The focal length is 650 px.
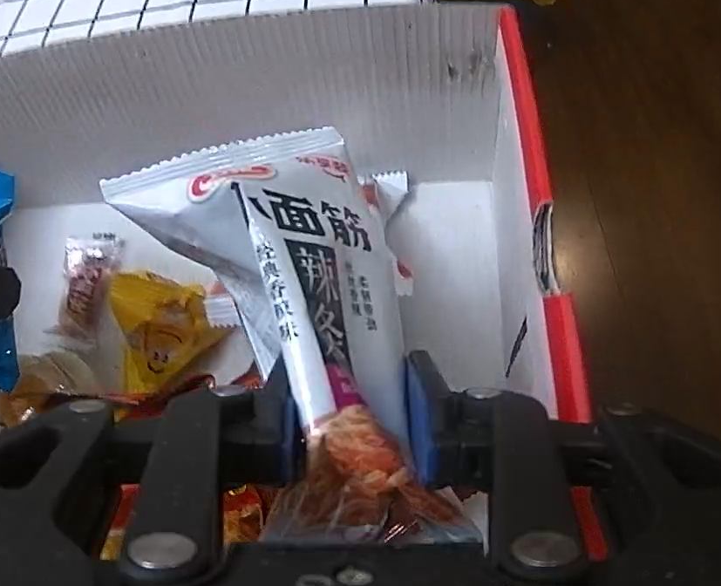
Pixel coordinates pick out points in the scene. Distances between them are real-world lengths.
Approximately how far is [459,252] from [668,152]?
43.31 inches

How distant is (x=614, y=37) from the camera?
1.352m

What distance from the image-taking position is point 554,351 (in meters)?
0.165

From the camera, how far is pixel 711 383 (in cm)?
97.9

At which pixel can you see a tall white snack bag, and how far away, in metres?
[315,264], 0.127 metres

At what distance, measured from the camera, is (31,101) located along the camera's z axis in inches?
10.22

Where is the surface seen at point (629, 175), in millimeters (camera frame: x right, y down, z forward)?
(525, -219, 1179)

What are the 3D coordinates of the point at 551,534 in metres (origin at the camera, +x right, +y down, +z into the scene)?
(0.020, 0.026, 0.063)

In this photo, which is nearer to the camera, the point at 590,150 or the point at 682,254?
the point at 682,254

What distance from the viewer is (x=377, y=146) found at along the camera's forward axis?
288mm

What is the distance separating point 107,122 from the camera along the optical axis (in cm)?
27.4

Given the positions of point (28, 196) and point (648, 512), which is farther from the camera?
point (28, 196)

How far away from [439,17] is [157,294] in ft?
0.510

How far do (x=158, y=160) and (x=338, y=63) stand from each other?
0.350 ft

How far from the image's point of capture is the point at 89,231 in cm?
32.1

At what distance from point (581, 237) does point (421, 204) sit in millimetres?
900

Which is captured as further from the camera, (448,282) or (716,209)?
(716,209)

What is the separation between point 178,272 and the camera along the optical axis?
30.5cm
